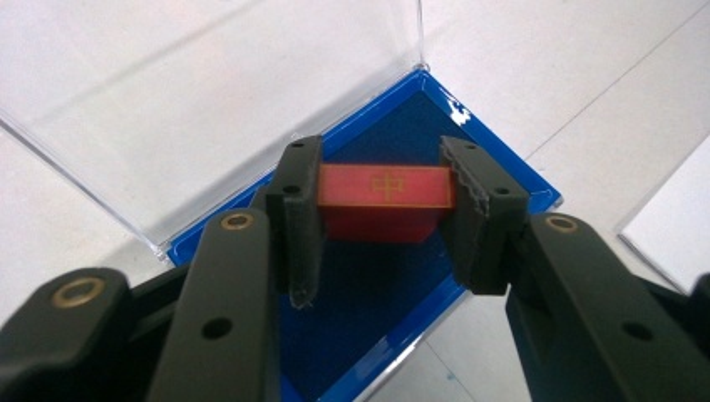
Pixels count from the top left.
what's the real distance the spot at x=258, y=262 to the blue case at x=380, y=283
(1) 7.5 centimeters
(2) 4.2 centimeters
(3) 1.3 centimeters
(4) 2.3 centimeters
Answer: (1)
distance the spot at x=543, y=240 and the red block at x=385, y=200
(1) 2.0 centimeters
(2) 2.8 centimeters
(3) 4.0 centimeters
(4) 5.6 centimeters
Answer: (3)
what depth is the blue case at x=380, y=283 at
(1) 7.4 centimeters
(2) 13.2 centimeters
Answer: (2)
